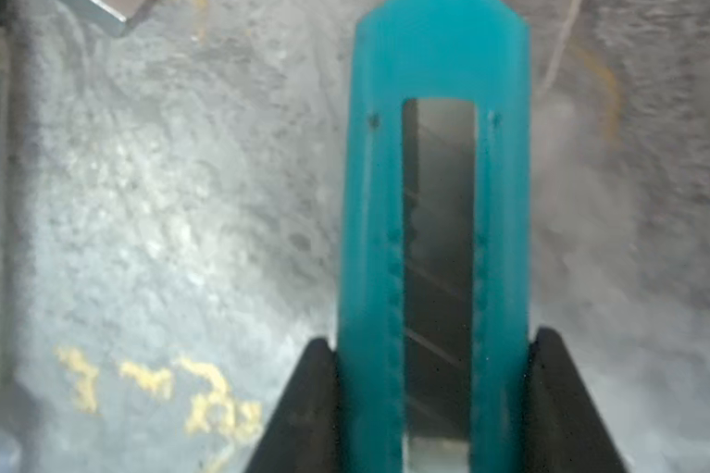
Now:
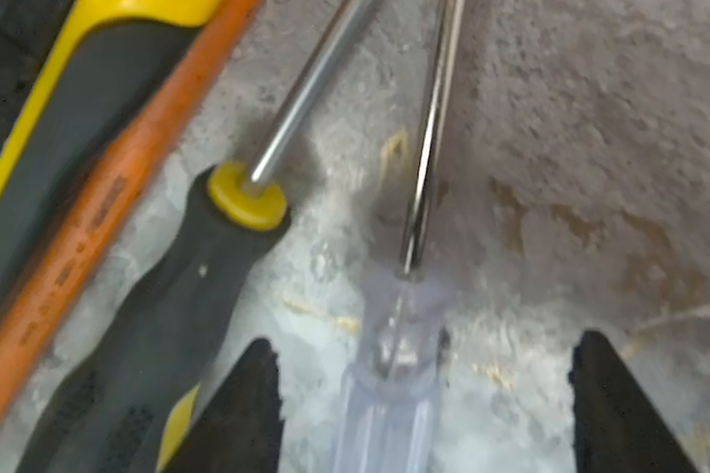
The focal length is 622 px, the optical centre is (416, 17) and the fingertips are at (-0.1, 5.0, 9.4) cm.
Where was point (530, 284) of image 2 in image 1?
[109, 438]
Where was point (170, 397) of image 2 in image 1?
out of view
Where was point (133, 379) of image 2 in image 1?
out of view
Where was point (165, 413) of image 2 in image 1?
out of view
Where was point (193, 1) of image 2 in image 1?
out of view
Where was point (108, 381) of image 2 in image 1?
out of view
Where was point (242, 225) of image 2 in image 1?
out of view
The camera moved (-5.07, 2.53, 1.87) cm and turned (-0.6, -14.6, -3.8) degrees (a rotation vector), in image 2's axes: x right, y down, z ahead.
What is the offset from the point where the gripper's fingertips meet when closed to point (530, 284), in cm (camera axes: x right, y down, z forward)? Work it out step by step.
Same point in image 1: (109, 438)
Lens distortion: small
Without the rotation = (109, 438) rotated by (0.6, 14.6, 3.8) degrees = (265, 378)
Shift in x = 265 − 530 = -265 px
Pixels from centre = 265 − 416 = -151 px
Depth = (focal length × move right − pixels from centre × move ahead) / shift = (622 × (-5.07) − (-151) × 1.87) / (-265) = (-3153.54 − (-282.37)) / (-265) = -2871.17 / (-265) = 10.8 cm
Right of the camera ≈ 2.0 cm
Down from the camera ≈ 4.4 cm
Offset = (right, down, depth) − fingertips = (2.0, 4.4, 10.8) − (-0.1, 5.0, 9.4) = (2.1, -0.6, 1.4) cm
If I closed now, would that point be between the fingertips? no
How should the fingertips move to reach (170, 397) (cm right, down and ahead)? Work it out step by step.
Same point in image 1: out of view, so can't triangulate
Estimated depth ≈ 10.8 cm
Right of the camera ≈ -4.2 cm
Down from the camera ≈ 6.2 cm
Offset = (right, down, depth) − fingertips = (-4.2, 6.2, 10.8) − (-0.1, 5.0, 9.4) = (-4.1, 1.2, 1.4) cm
If I closed now, would that point be between the fingertips? maybe
